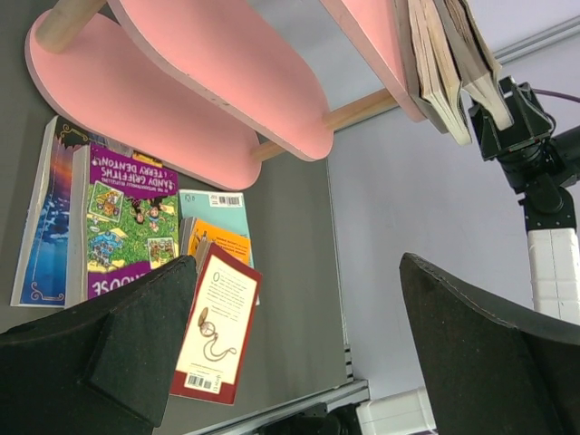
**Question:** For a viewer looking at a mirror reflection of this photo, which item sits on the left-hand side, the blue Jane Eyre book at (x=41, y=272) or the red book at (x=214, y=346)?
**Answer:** the red book

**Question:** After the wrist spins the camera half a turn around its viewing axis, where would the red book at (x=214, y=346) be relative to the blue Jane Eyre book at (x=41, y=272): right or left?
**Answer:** left

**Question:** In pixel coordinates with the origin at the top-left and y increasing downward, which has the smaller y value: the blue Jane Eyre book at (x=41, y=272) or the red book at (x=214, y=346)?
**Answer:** the blue Jane Eyre book

